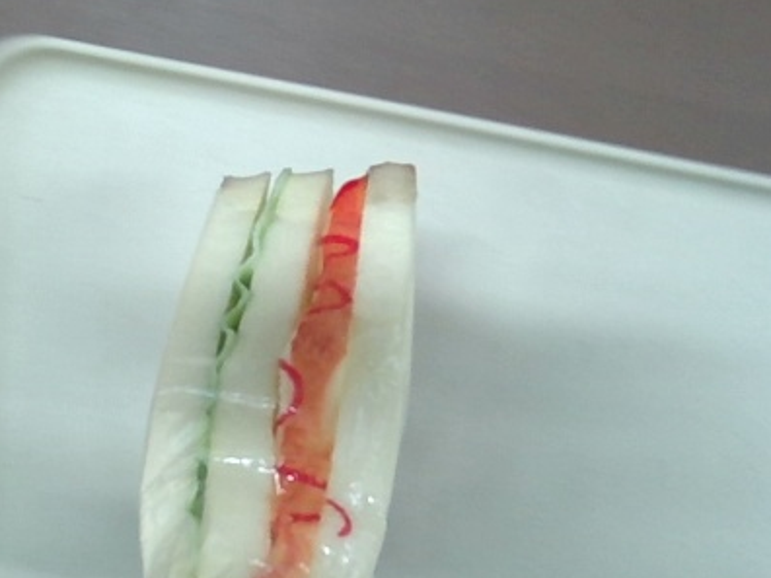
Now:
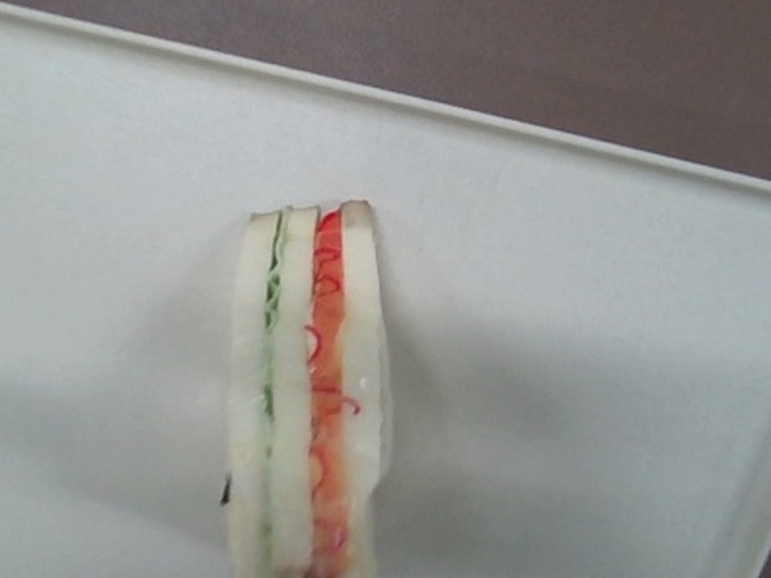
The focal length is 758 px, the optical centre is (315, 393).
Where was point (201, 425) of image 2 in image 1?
hidden
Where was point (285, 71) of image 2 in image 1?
[411, 109]
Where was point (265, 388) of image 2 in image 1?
moved
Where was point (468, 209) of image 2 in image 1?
[606, 248]
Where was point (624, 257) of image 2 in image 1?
[770, 291]
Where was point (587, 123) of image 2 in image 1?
[732, 152]
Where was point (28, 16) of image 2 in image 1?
[124, 60]
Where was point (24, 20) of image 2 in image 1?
[119, 64]
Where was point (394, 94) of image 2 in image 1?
[528, 130]
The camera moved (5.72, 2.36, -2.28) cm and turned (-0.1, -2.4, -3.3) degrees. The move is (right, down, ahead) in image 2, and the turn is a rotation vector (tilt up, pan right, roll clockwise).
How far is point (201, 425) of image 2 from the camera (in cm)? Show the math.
Same point in image 1: hidden, so can't triangulate
Depth ≈ 30.8 cm
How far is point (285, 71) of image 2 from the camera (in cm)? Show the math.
Same point in image 1: (411, 109)
Lens distortion: small
Without the rotation = (411, 109) rotated by (0.1, 2.4, 3.3) degrees = (460, 113)
Shift in x = 460 - 285 = 175 px
Pixels from centre = 460 - 315 = 145 px
Depth = (focal length · move right - pixels from centre · move ahead) / shift = (758 · 5.72 - 145 · (-2.28)) / 175 = (4335.76 - (-330.6)) / 175 = 4666.36 / 175 = 26.7 cm
